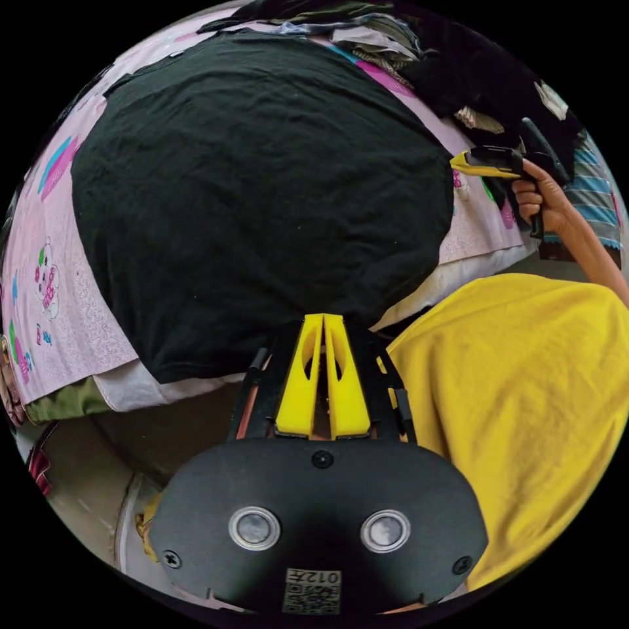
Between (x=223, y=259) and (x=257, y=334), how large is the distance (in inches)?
3.23

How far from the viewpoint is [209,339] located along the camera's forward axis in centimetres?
16.5

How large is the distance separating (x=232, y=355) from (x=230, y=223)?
133 millimetres

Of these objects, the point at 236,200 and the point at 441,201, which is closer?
the point at 236,200

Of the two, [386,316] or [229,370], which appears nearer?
[229,370]

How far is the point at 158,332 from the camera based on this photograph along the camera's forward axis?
151 millimetres

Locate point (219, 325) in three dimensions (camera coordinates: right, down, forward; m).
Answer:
(-0.095, 0.006, 0.166)

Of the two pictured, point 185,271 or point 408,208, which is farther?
point 408,208

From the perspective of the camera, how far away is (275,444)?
50 millimetres

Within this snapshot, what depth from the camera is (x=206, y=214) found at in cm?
14.6

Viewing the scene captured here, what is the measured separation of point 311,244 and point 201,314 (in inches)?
5.20

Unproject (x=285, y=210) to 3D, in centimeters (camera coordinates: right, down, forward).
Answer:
(-3.1, -11.3, 17.0)

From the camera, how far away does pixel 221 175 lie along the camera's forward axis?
0.467 feet

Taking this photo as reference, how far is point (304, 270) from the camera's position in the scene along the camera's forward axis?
184 millimetres

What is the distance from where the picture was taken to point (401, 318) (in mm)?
250

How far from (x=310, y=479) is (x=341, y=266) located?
18.7 cm

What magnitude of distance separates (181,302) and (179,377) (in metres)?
0.080

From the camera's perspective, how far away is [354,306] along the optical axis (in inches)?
7.72

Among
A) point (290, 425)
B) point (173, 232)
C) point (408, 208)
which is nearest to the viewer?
point (290, 425)

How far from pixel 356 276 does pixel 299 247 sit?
0.070m

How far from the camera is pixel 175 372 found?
158 millimetres

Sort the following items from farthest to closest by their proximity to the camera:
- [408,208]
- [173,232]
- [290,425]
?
[408,208] → [173,232] → [290,425]

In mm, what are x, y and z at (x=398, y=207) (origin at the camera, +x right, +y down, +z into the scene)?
(109, -148, 203)
